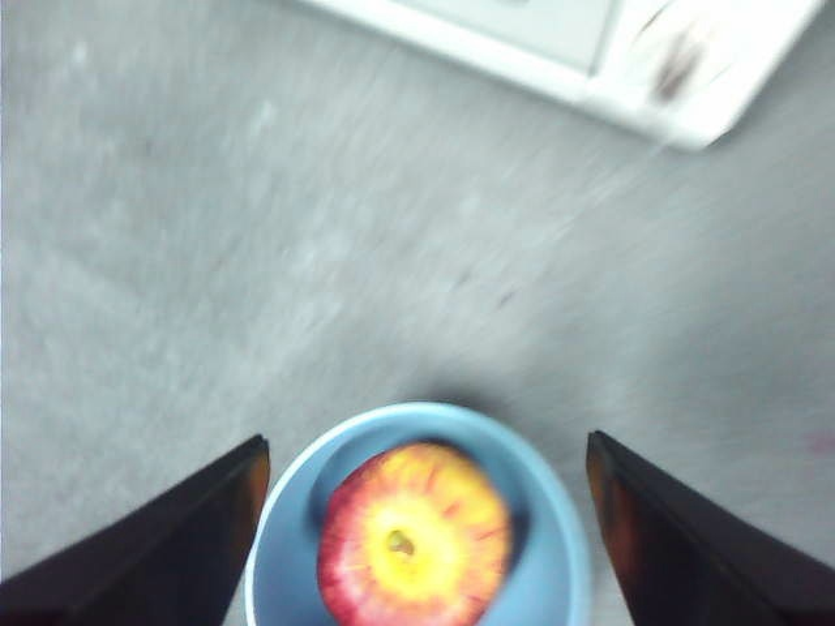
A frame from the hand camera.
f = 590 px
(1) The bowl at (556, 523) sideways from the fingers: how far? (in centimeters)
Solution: right by 5
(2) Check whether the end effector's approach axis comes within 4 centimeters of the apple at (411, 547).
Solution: No
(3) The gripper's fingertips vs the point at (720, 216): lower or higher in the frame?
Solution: Lower
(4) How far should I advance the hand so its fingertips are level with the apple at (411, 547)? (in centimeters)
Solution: 6
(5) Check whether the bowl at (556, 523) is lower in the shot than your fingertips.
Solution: Yes
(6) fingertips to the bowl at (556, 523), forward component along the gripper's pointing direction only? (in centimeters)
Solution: 7
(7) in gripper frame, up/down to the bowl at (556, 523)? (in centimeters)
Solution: down by 8
